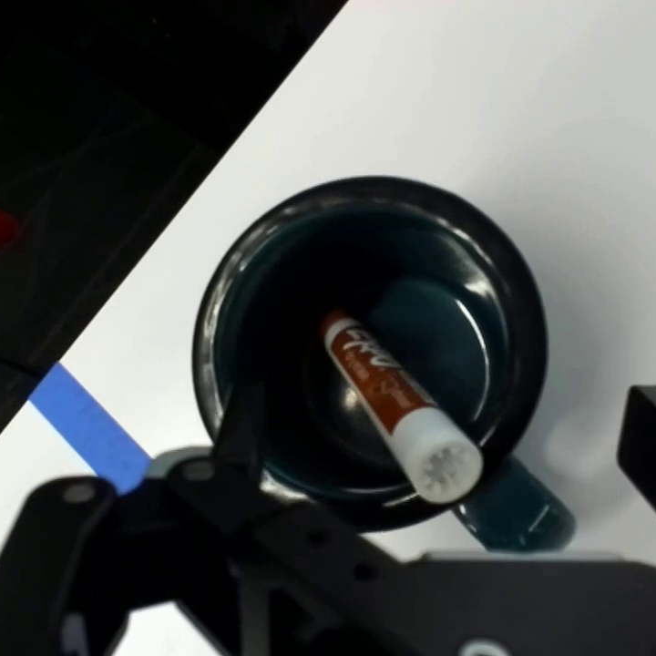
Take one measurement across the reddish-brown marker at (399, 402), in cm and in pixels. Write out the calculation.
Actual size ≈ 1.8 cm
Endpoints: (374, 426), (419, 384)
Size in the image = sqrt((419 - 374)^2 + (426 - 384)^2) = 62 px
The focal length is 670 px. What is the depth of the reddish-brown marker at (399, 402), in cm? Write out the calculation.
Depth = focal length * actual size / size in the image = 670 * 1.8 / 62 = 19.5 cm
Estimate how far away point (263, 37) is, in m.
1.147
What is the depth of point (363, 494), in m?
0.187
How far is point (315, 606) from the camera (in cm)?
8.2
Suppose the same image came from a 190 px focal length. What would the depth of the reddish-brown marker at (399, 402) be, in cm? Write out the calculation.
Depth = focal length * actual size / size in the image = 190 * 1.8 / 62 = 5.5 cm
